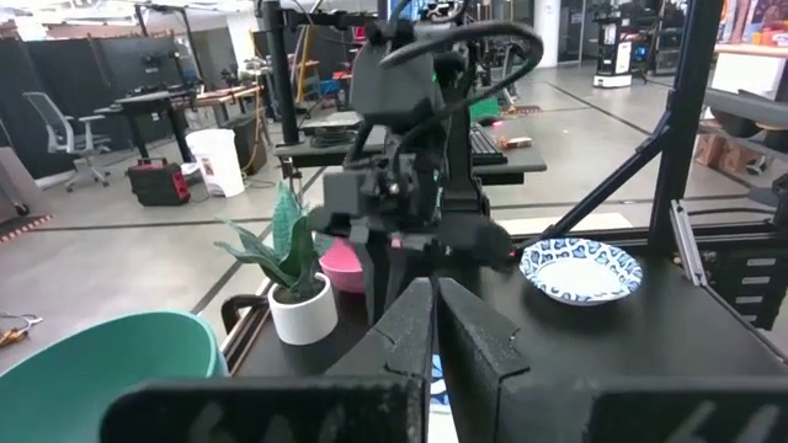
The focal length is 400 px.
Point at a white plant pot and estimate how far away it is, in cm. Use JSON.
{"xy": [304, 320], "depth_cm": 59.7}
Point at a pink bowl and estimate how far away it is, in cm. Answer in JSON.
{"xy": [340, 256], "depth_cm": 75.0}
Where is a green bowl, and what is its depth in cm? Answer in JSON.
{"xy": [62, 387], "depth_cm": 25.2}
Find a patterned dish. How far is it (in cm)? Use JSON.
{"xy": [581, 270], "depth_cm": 69.6}
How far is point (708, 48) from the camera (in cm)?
59.1
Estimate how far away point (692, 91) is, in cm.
61.9
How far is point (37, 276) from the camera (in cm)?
279.5
